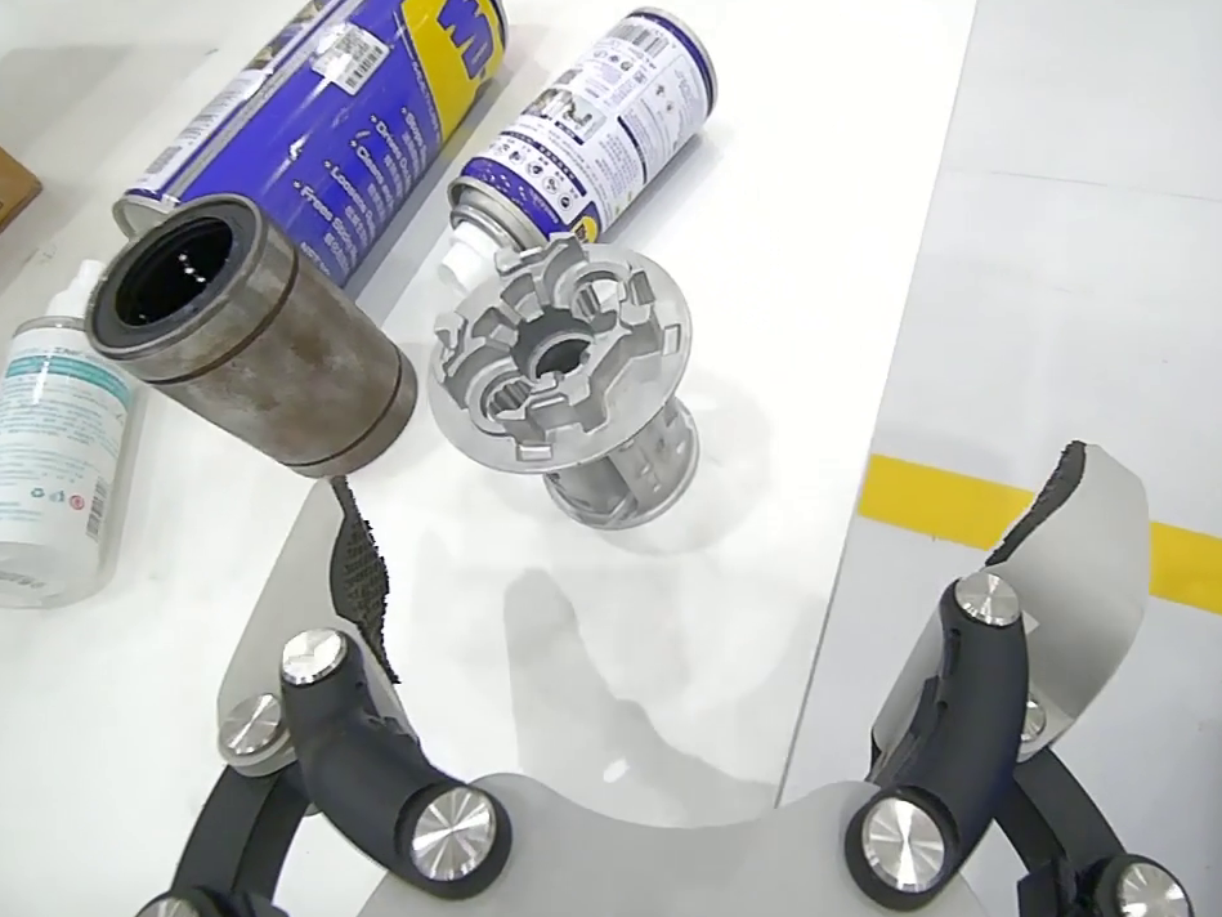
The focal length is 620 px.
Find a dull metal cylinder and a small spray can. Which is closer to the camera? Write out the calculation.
Dull metal cylinder: at (253, 352), depth ≈ 15.3 cm
Small spray can: at (595, 132), depth ≈ 19.0 cm
Depths: 15.3 < 19.0
Answer: dull metal cylinder
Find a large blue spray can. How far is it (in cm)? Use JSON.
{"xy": [339, 121], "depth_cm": 20.4}
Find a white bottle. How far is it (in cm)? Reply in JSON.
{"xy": [37, 453], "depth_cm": 19.1}
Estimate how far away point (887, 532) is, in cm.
82.9
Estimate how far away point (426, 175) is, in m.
0.263
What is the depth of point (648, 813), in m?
0.138
